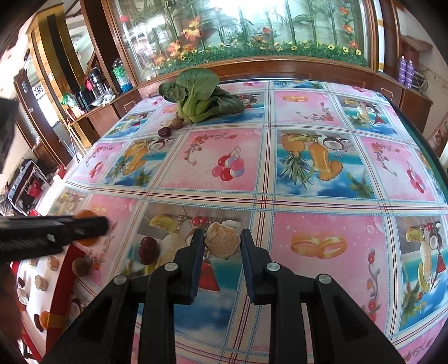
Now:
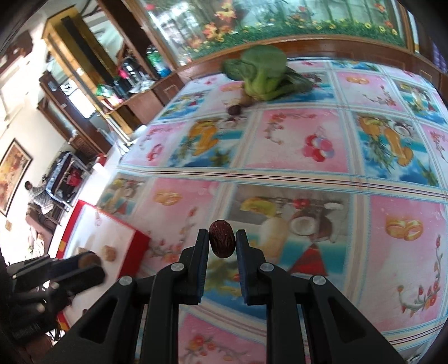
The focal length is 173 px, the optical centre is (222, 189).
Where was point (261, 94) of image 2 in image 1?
[190, 116]
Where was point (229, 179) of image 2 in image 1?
[145, 198]
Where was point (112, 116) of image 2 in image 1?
[73, 127]
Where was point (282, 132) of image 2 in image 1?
[199, 153]
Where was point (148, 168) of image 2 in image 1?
[88, 184]
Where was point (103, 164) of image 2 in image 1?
[62, 177]
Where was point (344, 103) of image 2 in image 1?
[272, 121]
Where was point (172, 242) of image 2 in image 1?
[97, 252]
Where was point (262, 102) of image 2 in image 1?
[192, 123]
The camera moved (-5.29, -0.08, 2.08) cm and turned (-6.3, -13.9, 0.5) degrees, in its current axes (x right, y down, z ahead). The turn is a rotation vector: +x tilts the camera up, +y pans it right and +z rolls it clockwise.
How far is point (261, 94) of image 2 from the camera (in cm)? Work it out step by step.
In image 1: (190, 116)
Lens distortion: too large to triangulate
Depth: about 24.9 cm
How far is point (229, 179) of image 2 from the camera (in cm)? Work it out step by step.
In image 1: (145, 198)
Lens distortion: too large to triangulate
Depth: about 19.5 cm
